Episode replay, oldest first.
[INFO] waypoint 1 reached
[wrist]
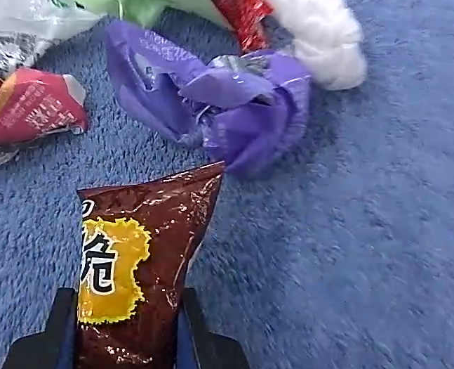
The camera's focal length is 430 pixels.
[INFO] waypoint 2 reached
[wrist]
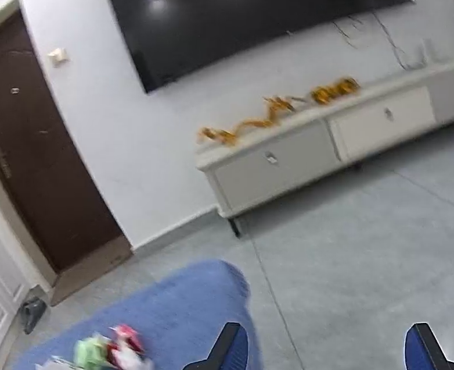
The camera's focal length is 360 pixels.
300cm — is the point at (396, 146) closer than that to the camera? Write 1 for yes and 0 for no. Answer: 1
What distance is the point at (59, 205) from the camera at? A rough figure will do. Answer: About 262cm
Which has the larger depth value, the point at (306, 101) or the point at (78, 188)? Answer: The point at (78, 188)
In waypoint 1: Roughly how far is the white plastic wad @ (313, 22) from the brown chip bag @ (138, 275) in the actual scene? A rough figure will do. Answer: About 12cm
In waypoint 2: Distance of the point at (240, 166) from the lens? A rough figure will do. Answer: About 169cm
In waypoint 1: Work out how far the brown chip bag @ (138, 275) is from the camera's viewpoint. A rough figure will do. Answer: About 11cm
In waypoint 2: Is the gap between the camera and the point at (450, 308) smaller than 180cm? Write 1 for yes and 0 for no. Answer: 1
